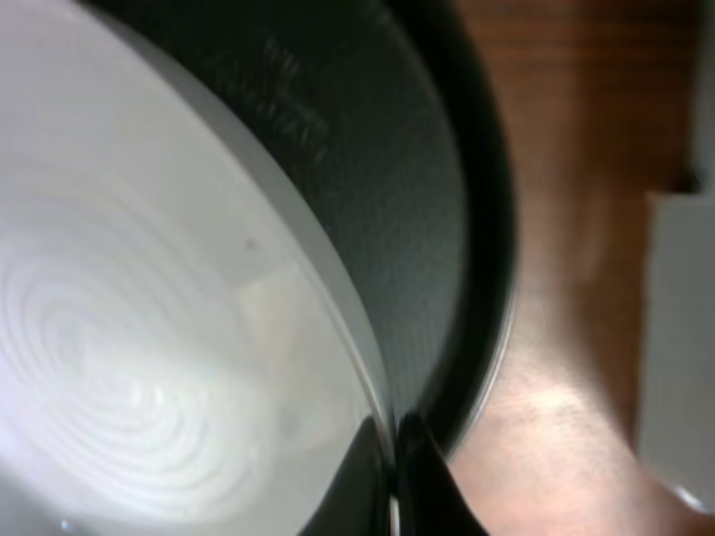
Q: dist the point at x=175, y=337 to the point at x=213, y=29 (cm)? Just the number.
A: 13.1
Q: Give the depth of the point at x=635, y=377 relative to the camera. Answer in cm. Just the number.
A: 26.0
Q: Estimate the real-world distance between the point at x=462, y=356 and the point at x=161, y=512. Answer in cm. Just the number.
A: 14.8
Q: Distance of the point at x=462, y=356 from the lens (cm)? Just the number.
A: 24.0
